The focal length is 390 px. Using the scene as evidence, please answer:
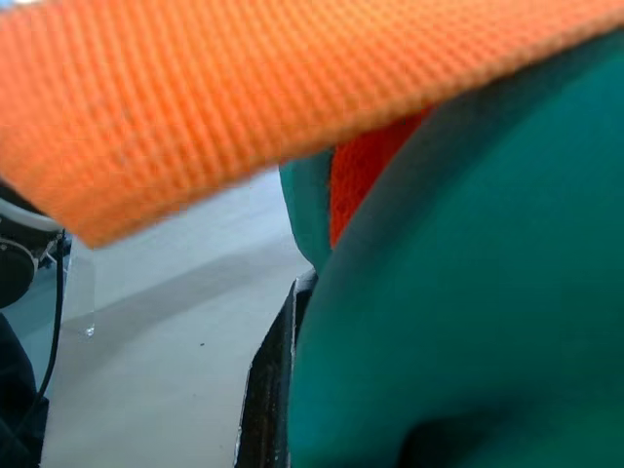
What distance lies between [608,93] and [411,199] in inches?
0.97

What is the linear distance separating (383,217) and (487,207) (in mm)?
13

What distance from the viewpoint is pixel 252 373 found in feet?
0.242

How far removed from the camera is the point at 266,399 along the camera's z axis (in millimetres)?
66

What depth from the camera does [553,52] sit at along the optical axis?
1.66 inches

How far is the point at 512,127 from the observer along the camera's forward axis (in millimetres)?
45

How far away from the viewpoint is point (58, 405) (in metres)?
0.277

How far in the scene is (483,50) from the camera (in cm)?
4.2

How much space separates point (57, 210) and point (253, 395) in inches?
1.77

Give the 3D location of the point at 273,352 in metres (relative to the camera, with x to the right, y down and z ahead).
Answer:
(-0.006, 0.022, 0.071)

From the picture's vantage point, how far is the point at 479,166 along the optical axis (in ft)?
0.154

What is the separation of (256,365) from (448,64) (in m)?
0.059

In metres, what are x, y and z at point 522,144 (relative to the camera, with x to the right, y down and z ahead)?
(0.026, -0.011, 0.045)

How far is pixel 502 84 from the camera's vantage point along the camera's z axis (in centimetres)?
4.6
